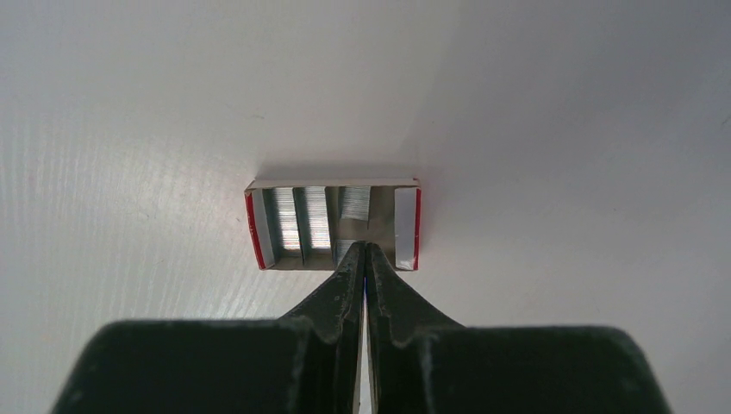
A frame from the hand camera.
The surface at (x=469, y=86) is at a depth of 129 millimeters.
The estimated depth of the surface at (x=14, y=239) from the camera is 173 millimeters.
The distance between the camera and the surface at (x=355, y=145) comes out to 141 millimeters.
The surface at (x=181, y=140) appears at a camera distance of 146 millimeters.
The range from the camera to the surface at (x=231, y=129) is 142 millimeters.
Measured in 3D, the distance from the surface at (x=181, y=140) to the surface at (x=469, y=86) is 112 millimeters.
In the real scene, the surface at (x=309, y=169) and the surface at (x=14, y=239) are separated by 149 millimeters, point to point.
